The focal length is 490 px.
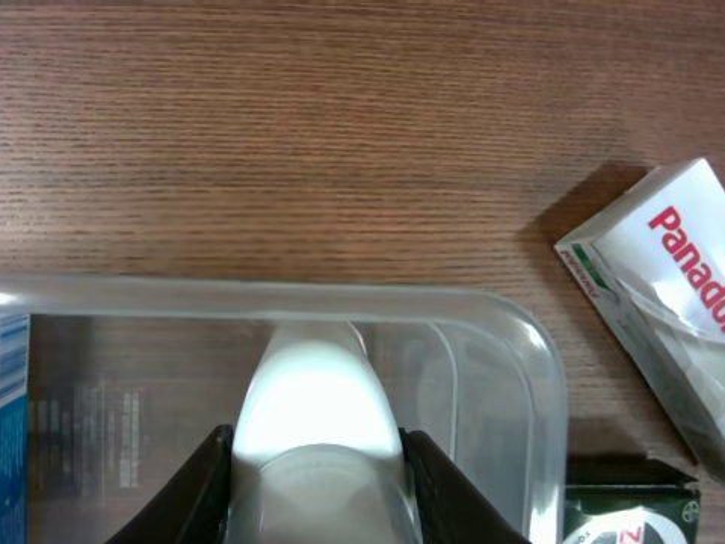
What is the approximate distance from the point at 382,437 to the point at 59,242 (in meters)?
0.137

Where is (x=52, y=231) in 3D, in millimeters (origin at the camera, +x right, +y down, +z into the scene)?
(-107, -14, 161)

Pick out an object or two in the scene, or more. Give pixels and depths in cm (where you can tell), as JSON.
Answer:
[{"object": "white Panadol box", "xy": [700, 324], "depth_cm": 17.3}, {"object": "small whitish clear bottle", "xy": [314, 399]}]

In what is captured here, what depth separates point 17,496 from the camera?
155 mm

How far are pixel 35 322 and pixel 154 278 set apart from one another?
43mm

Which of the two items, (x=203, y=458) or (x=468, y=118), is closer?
(x=203, y=458)

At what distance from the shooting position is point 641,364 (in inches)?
7.77

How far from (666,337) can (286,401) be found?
0.147 metres

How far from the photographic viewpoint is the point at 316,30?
0.173 meters

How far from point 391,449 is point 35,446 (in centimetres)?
14.6

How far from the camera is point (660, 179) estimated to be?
17.7cm

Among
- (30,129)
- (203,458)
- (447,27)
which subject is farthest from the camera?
(447,27)

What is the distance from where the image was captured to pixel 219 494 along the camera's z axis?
0.234 ft

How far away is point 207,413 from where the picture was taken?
6.83 inches

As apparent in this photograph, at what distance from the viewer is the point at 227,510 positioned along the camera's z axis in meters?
0.076

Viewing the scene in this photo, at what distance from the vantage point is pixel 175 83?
16.6 cm

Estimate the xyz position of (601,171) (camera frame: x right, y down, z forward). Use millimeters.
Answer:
(92, -39, 195)

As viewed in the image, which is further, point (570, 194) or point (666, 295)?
point (570, 194)
